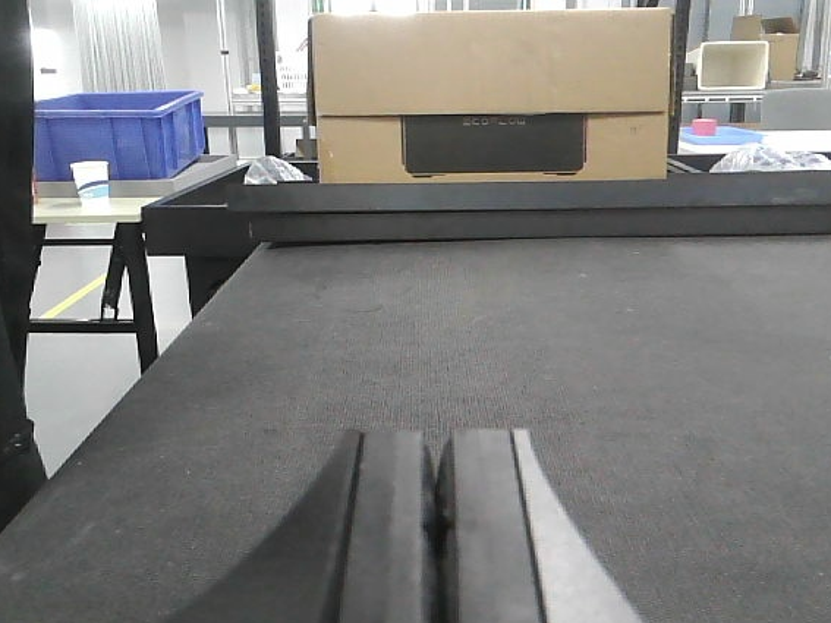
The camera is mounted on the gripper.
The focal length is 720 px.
Q: 60 centimetres of clearance, enough for the large cardboard box seen at (x=503, y=94)?
A: yes
Q: Roughly how long would you say the large cardboard box seen at (x=503, y=94) is in centimeters? No need to be exact. Spell it out.
A: forty-six centimetres
Q: Quick check: how far is the large cardboard box seen at (x=503, y=94) from the blue plastic crate seen at (x=148, y=134) in centimeters? No need to be exact. Spell it out.
A: ninety centimetres
Q: Depth reading at the blue plastic crate seen at (x=148, y=134) in centimeters? No need to be exact. Spell it out.
A: one hundred fifty-three centimetres
